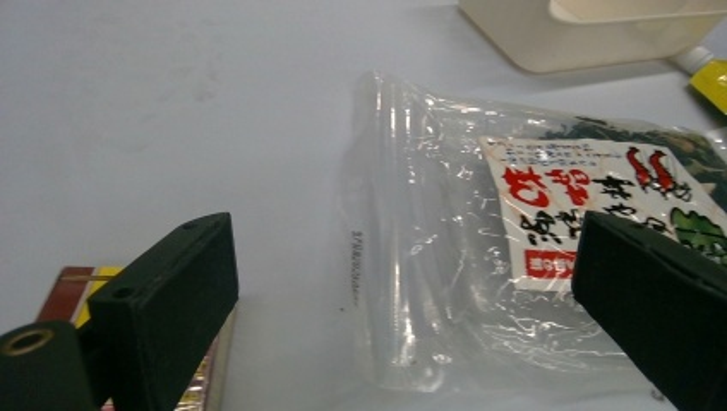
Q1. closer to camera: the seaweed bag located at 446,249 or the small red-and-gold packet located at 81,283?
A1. That would be the small red-and-gold packet.

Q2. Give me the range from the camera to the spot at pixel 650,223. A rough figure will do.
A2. It's about 185 millimetres away.

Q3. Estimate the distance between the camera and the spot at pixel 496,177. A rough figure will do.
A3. The depth is 199 millimetres.

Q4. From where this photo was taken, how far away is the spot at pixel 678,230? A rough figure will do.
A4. About 183 millimetres from the camera.

